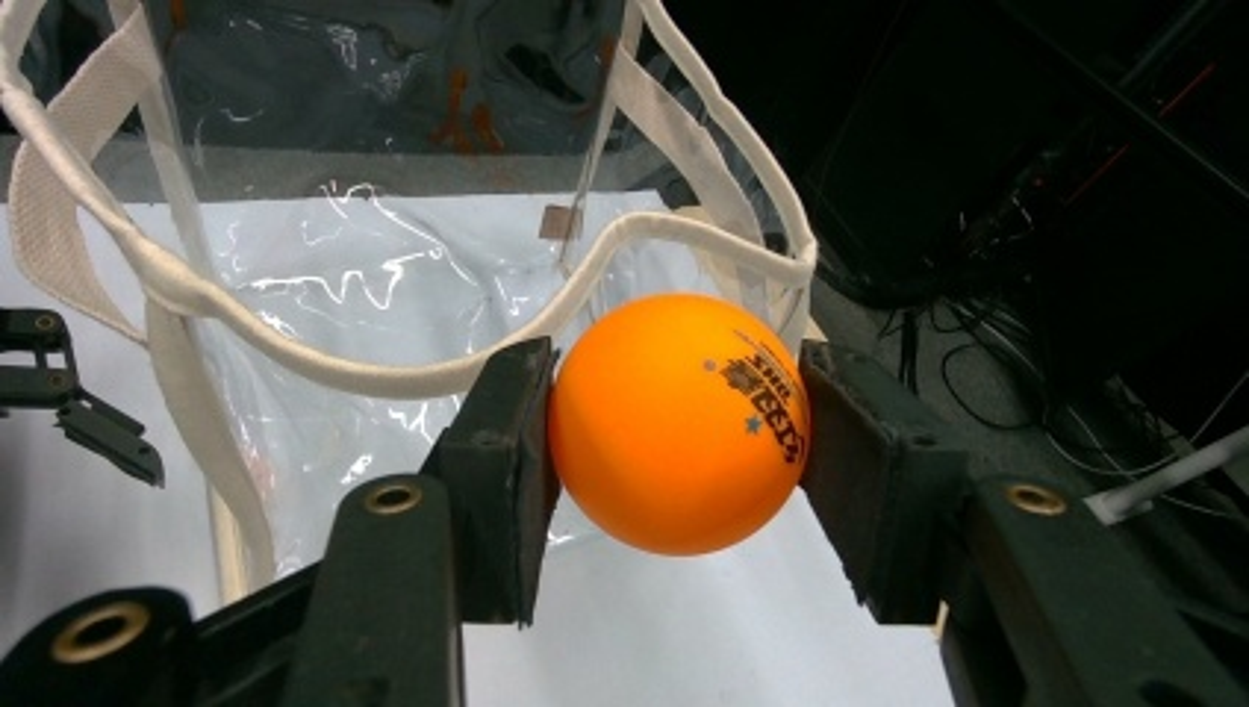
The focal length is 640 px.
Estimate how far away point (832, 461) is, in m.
0.088
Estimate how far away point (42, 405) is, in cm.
22.6
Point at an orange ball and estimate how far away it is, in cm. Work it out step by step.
Position in the image: (678, 425)
Opposite edges: (680, 293), (680, 555)
Apparent size = 555 − 293 = 262 px
True size ≈ 3.8 cm
Distance = focal length × true size ÷ apparent size = 640 × 3.8 ÷ 262 = 9.3 cm
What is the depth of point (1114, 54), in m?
1.469
